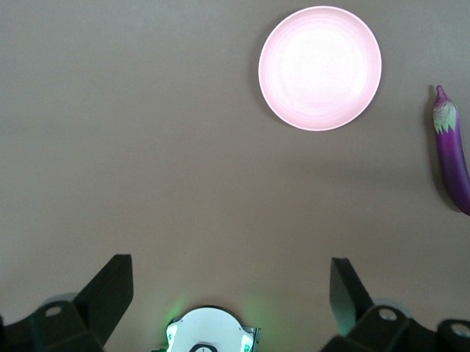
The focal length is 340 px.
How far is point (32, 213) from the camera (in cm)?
67.7
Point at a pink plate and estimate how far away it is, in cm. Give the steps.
Pixel: (320, 68)
Edge pixels: (320, 6), (320, 130)
Apparent size = 130 - 6 = 124 px
True size ≈ 20.0 cm
Depth = focal length × true size / apparent size = 340 × 20.0 / 124 = 54.8 cm
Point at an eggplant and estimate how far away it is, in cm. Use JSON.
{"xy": [456, 156], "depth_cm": 56.6}
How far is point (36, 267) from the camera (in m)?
0.71
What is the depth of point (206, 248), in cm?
67.9
